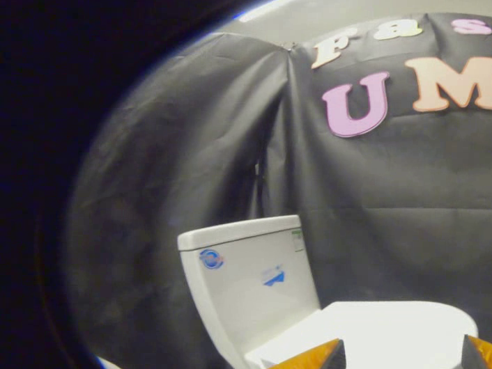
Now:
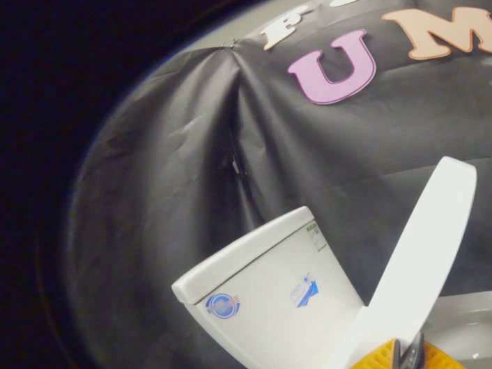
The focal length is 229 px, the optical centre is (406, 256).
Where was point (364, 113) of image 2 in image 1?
[367, 152]
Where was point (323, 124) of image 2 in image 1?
[333, 153]
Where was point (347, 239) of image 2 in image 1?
[326, 255]
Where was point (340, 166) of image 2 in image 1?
[336, 192]
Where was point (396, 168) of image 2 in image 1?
[379, 204]
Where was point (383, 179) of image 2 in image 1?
[367, 211]
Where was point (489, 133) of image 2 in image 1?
[462, 189]
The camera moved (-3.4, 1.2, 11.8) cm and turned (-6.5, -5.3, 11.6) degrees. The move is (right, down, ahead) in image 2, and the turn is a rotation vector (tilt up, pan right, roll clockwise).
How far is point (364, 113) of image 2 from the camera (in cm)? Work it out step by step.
Match in image 1: (367, 152)
Lens distortion: too large to triangulate
Depth by eye ≈ 45.3 cm
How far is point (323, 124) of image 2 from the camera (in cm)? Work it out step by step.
Match in image 1: (333, 153)
Lens distortion: too large to triangulate
Depth by eye ≈ 48.7 cm
